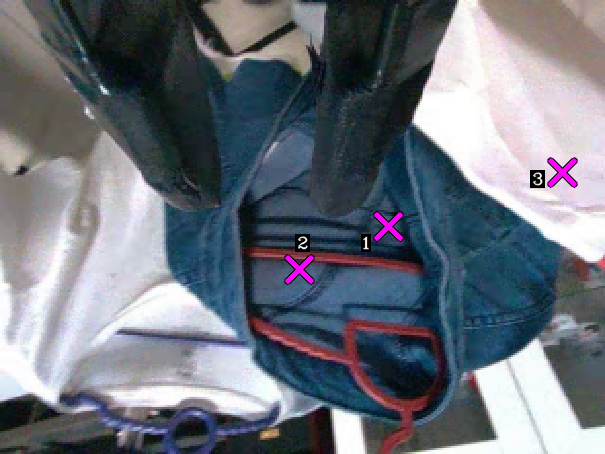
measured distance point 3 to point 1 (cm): 12
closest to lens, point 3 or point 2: point 3
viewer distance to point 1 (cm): 30
